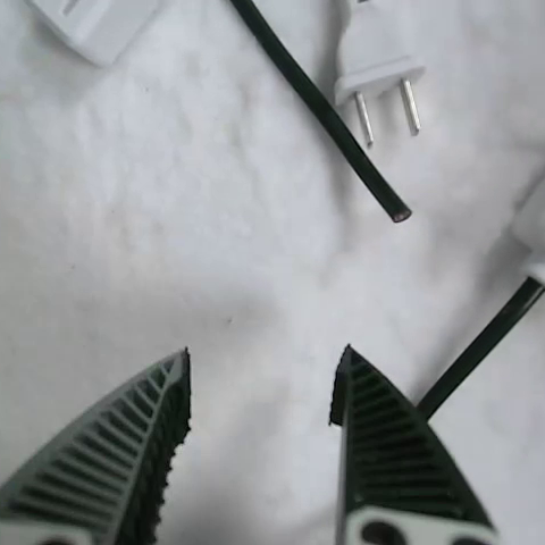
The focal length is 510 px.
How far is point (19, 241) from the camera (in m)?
0.171
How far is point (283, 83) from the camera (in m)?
0.152
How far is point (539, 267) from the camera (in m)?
0.135
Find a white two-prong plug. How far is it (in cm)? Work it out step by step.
Position in the image: (376, 59)
Endpoints: (338, 70), (420, 75)
Apparent span = √((420 − 338)² + (75 − 70)²) = 82 px
True span ≈ 2.2 cm
Depth = focal length × true span / apparent span = 510 × 2.2 / 82 = 13.7 cm
